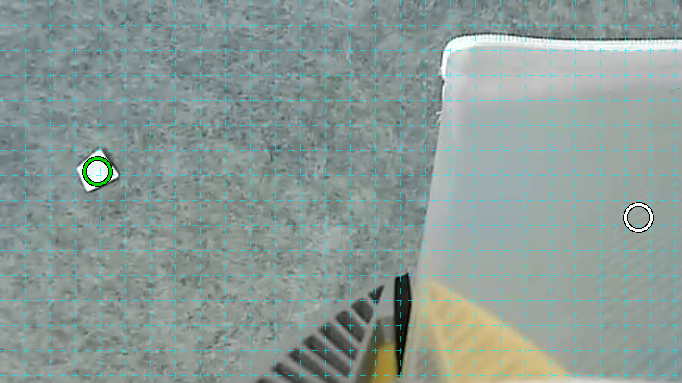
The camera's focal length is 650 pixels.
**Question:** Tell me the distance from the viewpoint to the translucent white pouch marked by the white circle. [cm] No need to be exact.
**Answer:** 19

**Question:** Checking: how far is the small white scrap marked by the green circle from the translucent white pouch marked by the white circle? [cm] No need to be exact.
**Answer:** 20

